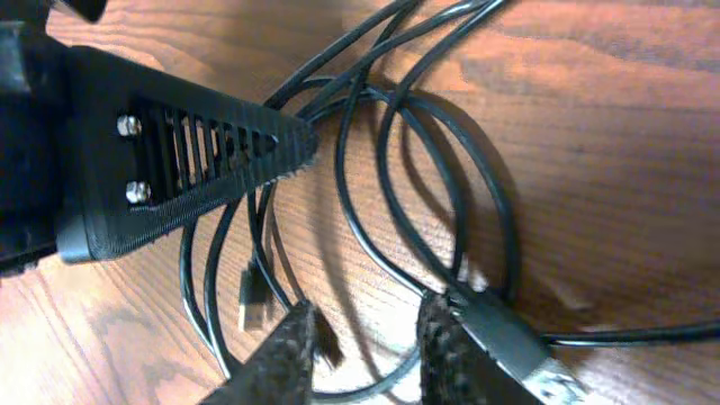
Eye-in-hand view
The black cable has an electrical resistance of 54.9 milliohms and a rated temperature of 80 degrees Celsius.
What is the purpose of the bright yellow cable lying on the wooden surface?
The cables are black, not yellow.
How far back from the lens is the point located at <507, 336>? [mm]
117mm.
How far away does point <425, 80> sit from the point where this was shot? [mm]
153mm.
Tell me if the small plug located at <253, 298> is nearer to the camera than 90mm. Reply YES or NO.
NO.
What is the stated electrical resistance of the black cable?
54.9 milliohms
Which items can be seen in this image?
Black cables, connectors, a wooden surface, black gripper parts, metal screws
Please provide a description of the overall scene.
Several loops of black cable lie loosely tangled on a brown wooden surface, with connectors visible near the lower part of the view. A black, slotted gripper finger with two metal screws extends in from the left. Another dark, blurred part of the gripper appears at the bottom edge.
